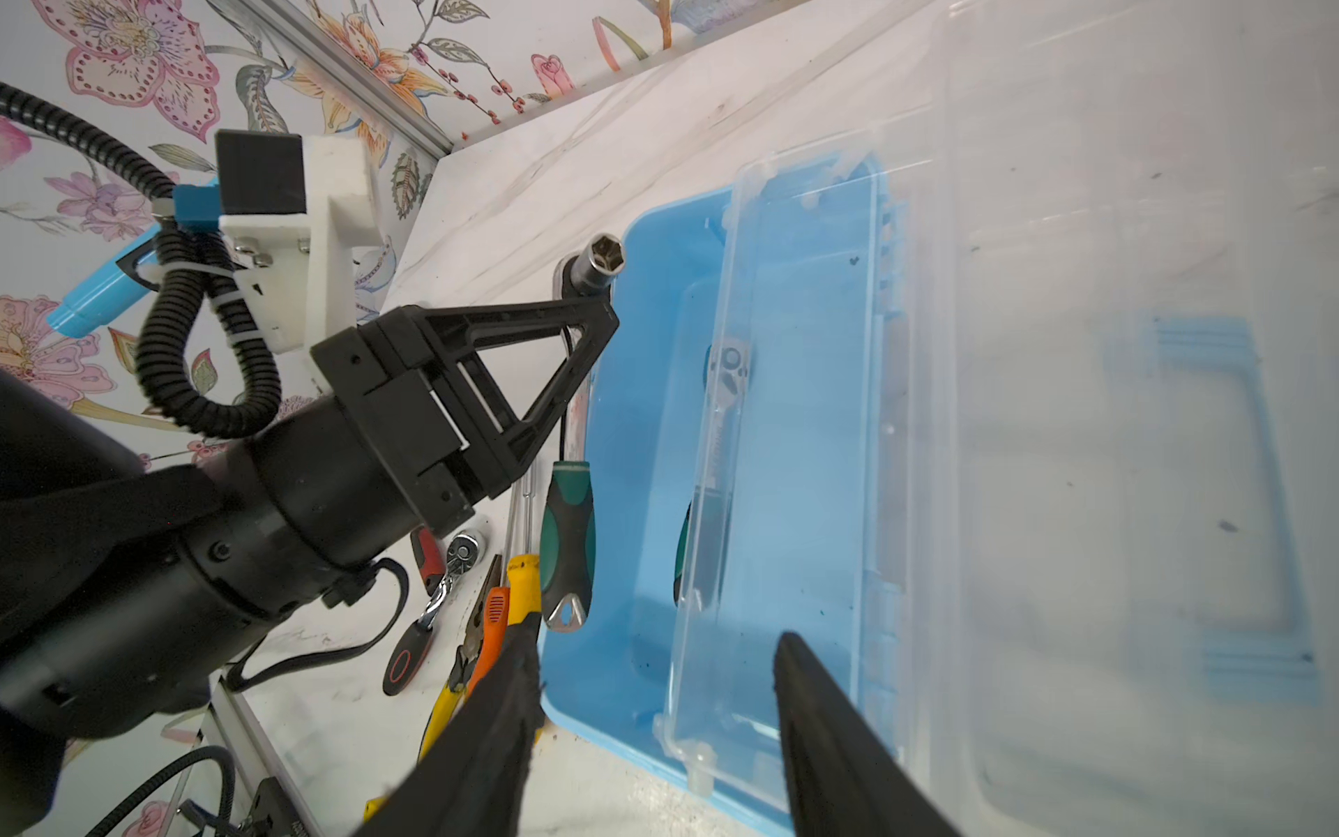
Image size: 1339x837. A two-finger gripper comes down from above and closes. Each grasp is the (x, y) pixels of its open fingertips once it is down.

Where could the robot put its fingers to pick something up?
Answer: [[727, 364], [936, 329]]

